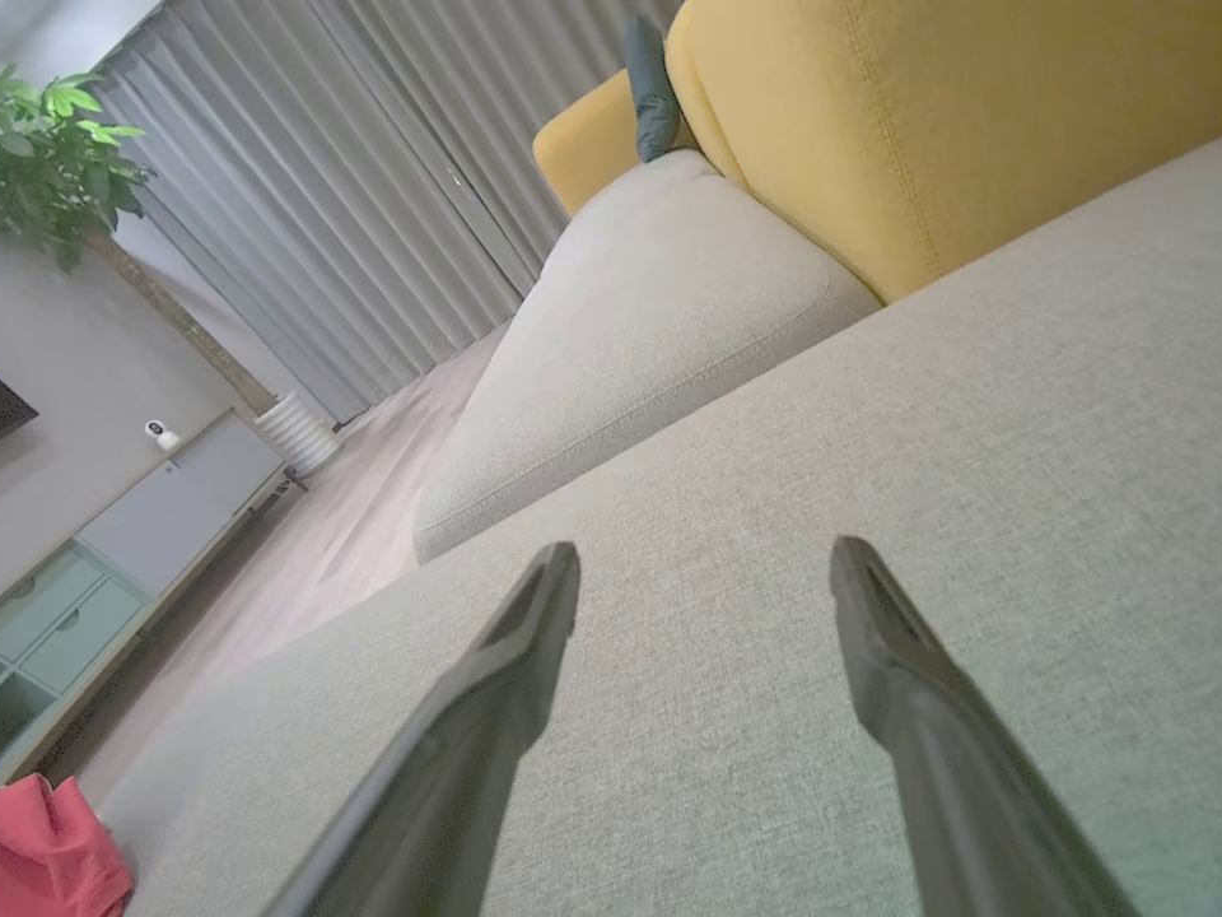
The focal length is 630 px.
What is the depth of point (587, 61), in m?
3.120
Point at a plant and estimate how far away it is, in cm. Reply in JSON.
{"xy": [35, 167], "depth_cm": 241.9}
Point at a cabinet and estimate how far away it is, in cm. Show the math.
Position in the image: (97, 547)
Edges: (40, 564), (121, 655)
Apparent size = √((121 - 40)² + (655 - 564)²) = 122 px
Actual size ≈ 36.8 cm
Depth = focal length · actual size / apparent size = 630 · 36.8 / 122 = 190.0 cm
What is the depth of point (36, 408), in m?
2.318
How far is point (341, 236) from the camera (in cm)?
345.5
